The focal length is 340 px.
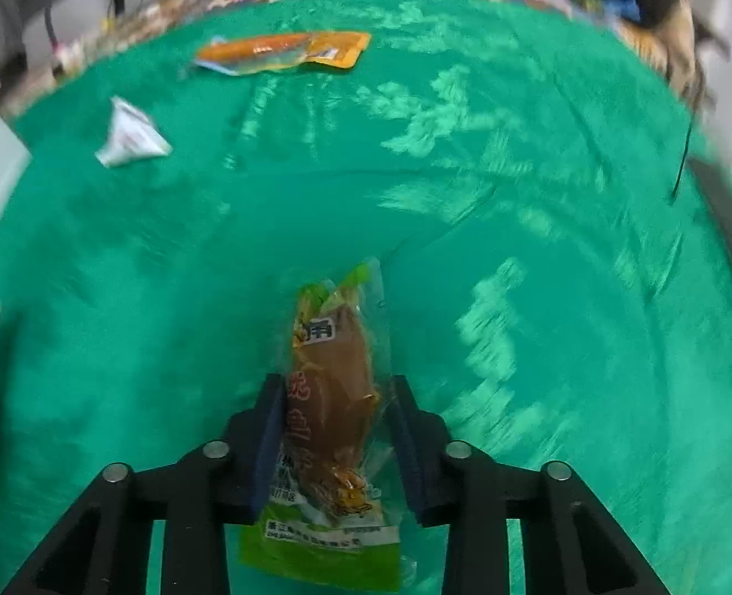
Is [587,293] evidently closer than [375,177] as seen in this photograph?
Yes

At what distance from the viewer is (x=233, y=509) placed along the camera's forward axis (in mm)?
61

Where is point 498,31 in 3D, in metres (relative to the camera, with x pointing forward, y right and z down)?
(0.255, 0.145, -0.271)

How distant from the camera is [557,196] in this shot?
167 mm

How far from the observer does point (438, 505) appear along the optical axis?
0.213 feet

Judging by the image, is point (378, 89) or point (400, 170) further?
point (378, 89)

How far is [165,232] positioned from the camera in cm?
17.1

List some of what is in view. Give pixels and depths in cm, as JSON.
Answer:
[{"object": "long orange packet", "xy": [282, 53], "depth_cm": 22.6}, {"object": "brown fish snack", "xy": [337, 351], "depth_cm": 11.2}, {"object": "white triangular packet", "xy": [132, 137], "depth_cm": 18.3}]

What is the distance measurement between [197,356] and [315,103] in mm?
178

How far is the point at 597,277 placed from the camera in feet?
0.484

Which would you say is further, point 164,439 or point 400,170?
point 400,170

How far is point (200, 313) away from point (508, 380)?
142mm

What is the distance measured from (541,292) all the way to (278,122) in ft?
0.611

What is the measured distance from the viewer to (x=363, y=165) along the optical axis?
17.9cm

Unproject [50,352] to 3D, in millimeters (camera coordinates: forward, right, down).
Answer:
(144, -195, 36)

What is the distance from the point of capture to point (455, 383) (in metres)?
0.133

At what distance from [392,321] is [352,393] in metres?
0.046

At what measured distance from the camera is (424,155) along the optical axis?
0.181 m
